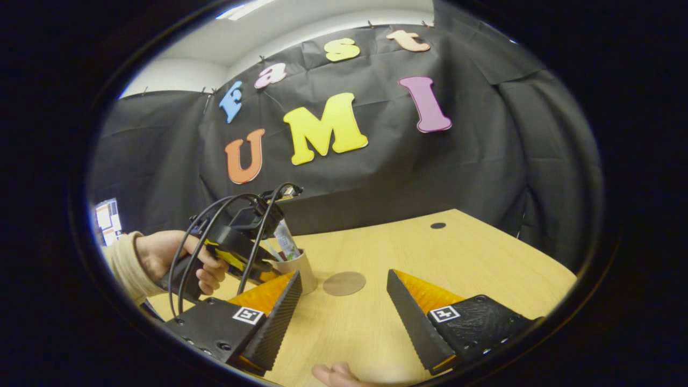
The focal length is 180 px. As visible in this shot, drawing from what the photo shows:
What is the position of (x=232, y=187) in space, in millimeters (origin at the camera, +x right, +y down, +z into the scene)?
(-685, -73, 876)

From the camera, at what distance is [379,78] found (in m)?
0.591

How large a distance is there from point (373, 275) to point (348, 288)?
0.069 metres

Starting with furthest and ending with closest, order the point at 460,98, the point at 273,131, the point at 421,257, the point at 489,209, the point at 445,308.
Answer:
the point at 273,131, the point at 489,209, the point at 460,98, the point at 421,257, the point at 445,308

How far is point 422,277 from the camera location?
28.3cm

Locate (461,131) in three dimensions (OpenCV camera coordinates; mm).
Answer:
(456, -295, 517)

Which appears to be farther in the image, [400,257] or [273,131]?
[273,131]

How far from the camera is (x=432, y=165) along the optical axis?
0.593m

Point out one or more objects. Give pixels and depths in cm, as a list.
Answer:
- coaster (344, 283): 33.1 cm
- cup (304, 270): 31.1 cm

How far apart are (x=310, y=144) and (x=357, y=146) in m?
0.221

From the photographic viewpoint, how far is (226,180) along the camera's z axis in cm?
89.2

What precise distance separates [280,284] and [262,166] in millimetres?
831

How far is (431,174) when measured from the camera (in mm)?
603

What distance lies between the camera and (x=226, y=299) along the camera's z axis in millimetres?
268

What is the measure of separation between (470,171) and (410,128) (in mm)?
305

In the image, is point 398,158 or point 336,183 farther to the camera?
point 336,183

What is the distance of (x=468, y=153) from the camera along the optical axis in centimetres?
53.1

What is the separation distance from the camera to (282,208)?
2.552 feet
